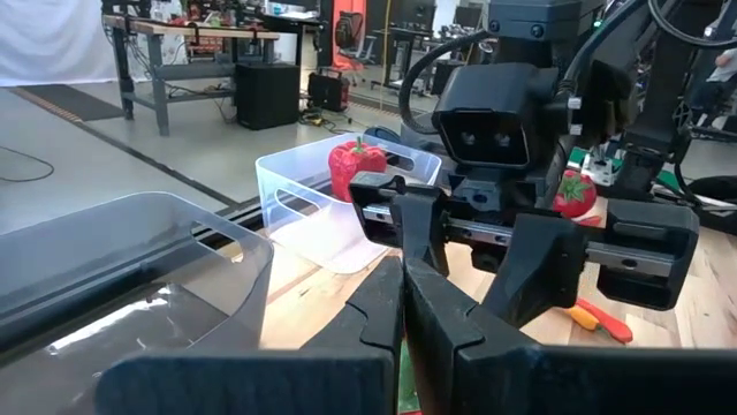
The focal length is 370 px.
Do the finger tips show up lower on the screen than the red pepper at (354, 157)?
yes
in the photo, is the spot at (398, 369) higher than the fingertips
no
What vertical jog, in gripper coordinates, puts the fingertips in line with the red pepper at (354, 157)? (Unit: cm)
down by 3.8 cm
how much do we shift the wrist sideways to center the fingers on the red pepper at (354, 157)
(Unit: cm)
left by 3.2 cm
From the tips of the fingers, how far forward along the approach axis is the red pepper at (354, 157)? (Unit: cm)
34.9 cm
